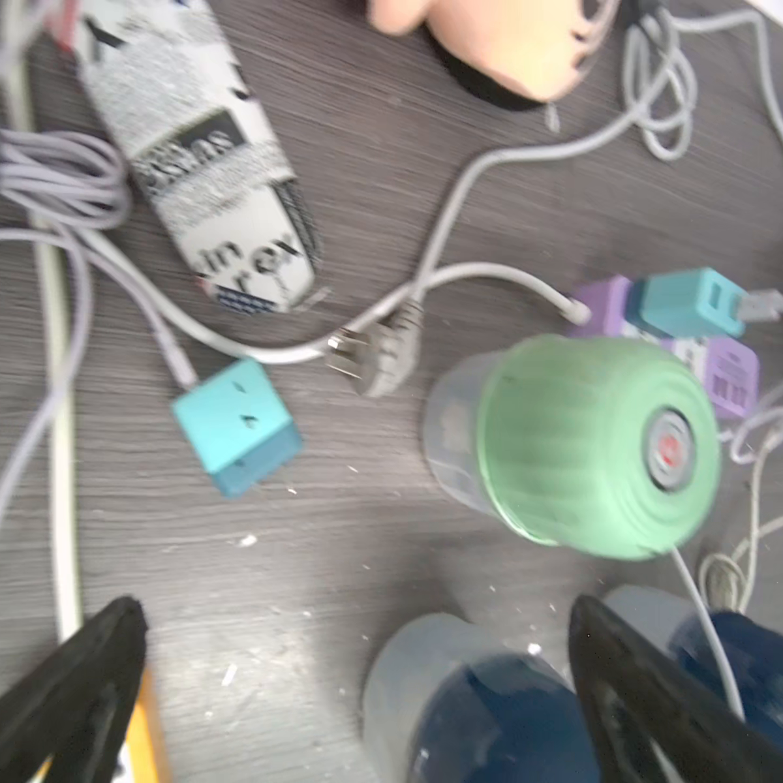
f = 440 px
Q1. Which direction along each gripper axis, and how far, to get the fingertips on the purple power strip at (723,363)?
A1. right by 26.7 cm / down by 4.4 cm / forward by 21.8 cm

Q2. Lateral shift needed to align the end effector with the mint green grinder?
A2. right by 7.7 cm

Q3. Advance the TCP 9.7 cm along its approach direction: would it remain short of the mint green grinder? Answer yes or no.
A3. no

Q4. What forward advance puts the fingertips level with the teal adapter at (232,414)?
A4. 9.4 cm

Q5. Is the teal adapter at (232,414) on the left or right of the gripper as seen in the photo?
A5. left

